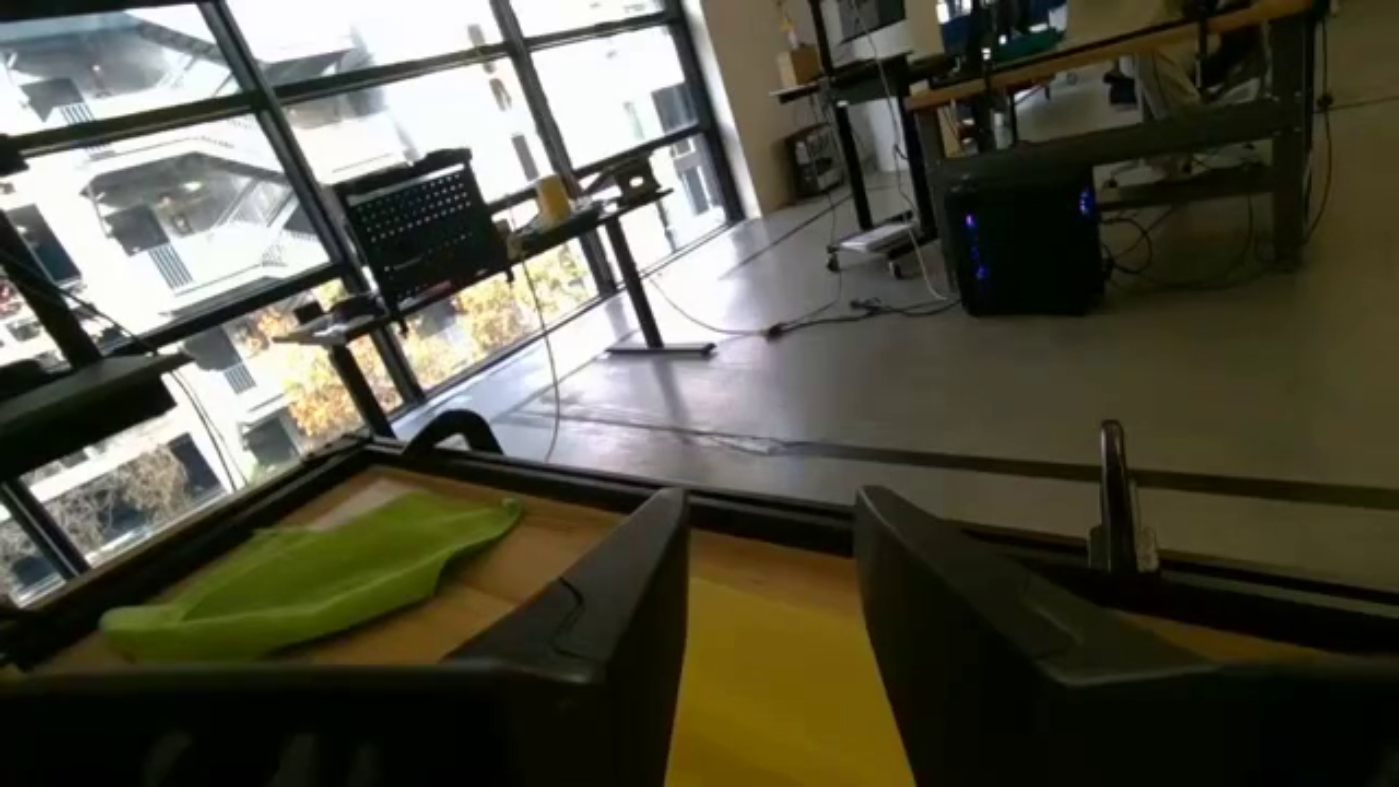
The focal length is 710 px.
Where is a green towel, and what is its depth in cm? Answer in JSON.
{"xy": [302, 582], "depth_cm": 51.9}
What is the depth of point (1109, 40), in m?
2.590
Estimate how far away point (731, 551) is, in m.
0.396
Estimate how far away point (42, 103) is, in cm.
285.7
